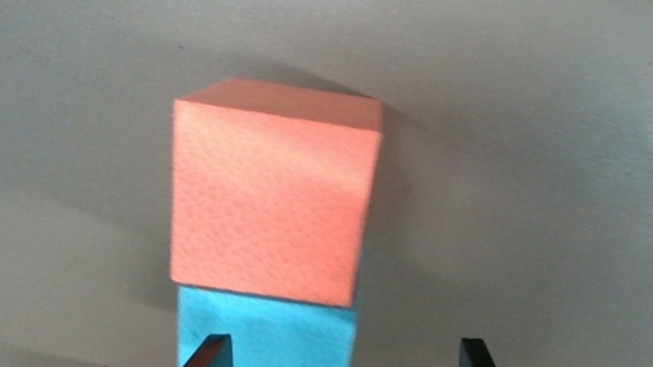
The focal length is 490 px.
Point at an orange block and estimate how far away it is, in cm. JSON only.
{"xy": [275, 159], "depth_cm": 14.4}
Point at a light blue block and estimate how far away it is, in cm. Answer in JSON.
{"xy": [292, 348], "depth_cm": 16.6}
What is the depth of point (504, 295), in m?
0.23
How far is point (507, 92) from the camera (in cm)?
19.7
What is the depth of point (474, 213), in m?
0.21
